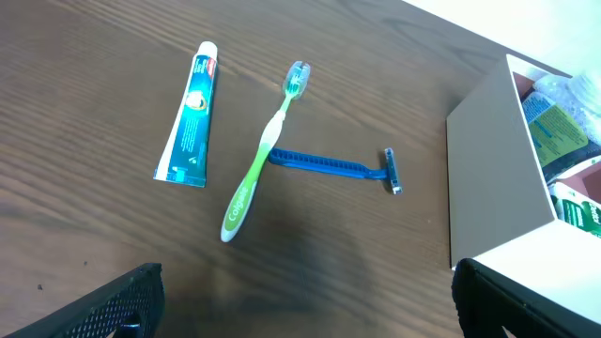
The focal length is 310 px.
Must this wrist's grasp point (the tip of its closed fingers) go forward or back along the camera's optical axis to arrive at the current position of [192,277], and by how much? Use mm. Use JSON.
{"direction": "forward", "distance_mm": 91}

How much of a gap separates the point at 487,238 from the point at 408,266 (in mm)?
59

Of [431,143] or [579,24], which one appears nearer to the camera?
[431,143]

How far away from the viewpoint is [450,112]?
1.206 ft

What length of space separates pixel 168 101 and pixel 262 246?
5.73 inches

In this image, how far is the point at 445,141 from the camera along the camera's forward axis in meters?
0.33

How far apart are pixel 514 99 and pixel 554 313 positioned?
0.761ft

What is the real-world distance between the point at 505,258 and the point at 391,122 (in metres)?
0.17

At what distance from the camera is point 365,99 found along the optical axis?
334mm

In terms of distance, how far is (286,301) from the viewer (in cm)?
19.5

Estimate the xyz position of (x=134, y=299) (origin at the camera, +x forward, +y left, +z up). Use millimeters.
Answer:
(84, 47, -36)

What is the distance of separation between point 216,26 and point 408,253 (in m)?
0.30

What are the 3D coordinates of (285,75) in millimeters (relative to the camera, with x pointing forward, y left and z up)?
(315, 18, 98)

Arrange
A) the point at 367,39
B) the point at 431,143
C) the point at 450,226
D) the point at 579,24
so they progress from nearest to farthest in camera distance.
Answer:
the point at 450,226
the point at 431,143
the point at 367,39
the point at 579,24

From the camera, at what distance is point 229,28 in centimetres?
33.3

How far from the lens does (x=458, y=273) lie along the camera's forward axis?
0.288 feet

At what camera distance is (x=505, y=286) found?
0.07m

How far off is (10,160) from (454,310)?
0.32 m

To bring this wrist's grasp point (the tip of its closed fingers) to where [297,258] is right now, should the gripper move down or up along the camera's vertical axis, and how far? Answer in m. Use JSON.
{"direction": "down", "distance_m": 0.028}

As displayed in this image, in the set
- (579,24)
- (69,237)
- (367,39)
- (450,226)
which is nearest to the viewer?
(69,237)

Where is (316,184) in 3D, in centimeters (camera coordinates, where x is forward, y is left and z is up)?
(25.2, -1.2, -1.2)

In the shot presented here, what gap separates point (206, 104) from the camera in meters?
0.24

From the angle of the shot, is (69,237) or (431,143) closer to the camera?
(69,237)

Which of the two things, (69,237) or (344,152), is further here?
(344,152)

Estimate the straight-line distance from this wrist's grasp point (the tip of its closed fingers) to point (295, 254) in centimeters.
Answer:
12.1

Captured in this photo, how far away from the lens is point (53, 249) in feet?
0.57

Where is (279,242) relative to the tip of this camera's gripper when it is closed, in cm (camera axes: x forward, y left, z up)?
(12.0, 1.5, -1.8)
